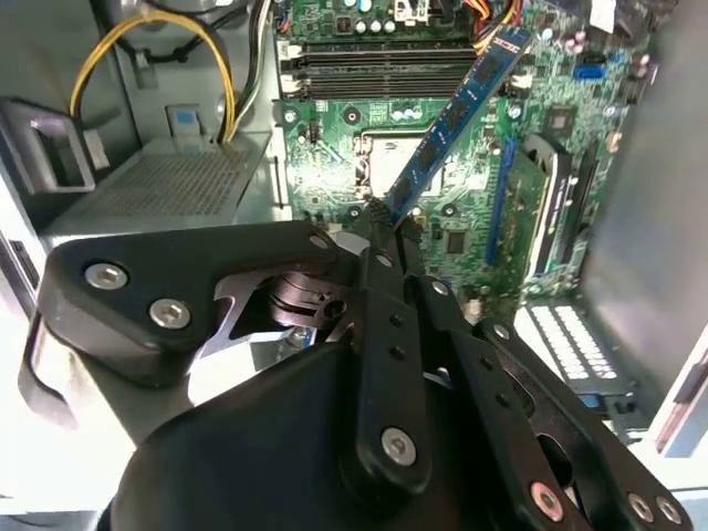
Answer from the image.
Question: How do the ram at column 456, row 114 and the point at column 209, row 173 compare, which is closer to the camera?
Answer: the ram at column 456, row 114

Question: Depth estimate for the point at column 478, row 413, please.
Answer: 3.1 inches

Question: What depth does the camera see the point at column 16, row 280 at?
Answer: 7.5 inches

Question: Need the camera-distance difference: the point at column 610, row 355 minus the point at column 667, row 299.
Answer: 2.1 inches

